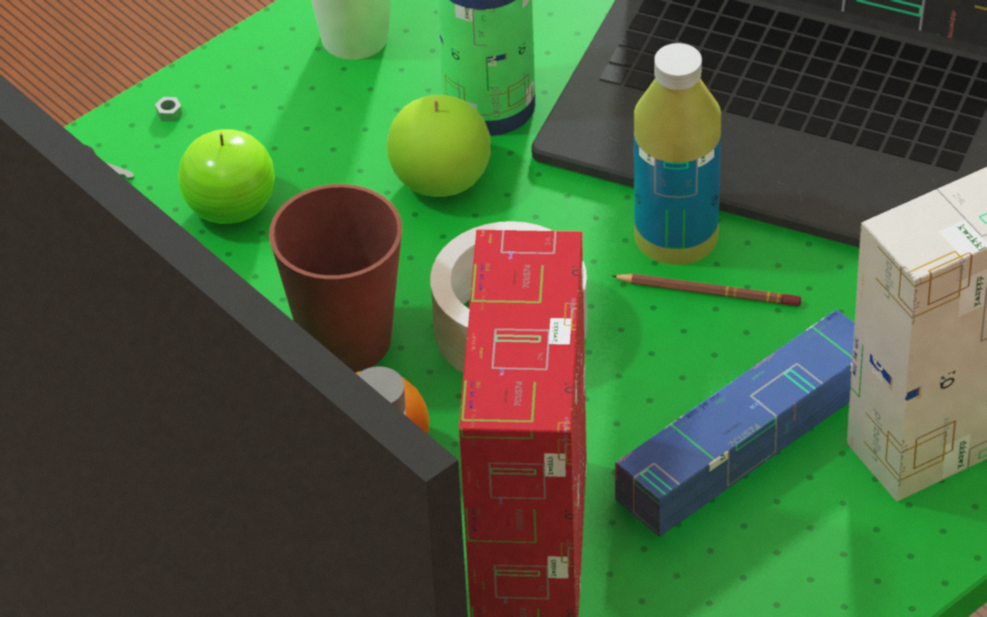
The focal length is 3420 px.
nearer to lens (the nut seen at x=168, y=105 / point x=858, y=324): point x=858, y=324
the bottle seen at x=677, y=161 camera range (meters): 2.24
camera range to the laptop seen at x=794, y=102 (meters): 2.39
depth offset point x=45, y=85 relative to point x=905, y=75 (meters): 1.17
more distant of the box seen at x=524, y=424 / point x=260, y=196: point x=260, y=196
